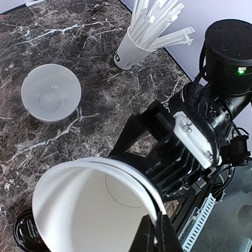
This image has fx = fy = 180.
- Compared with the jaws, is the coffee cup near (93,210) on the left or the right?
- Left
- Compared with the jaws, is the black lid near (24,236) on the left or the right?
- Left
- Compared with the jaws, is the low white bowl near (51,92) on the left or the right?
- Left
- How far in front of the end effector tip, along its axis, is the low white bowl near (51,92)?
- Approximately 27.1cm
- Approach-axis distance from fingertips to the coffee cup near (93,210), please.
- Approximately 2.3cm
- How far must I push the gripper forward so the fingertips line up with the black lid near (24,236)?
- Approximately 5.9cm
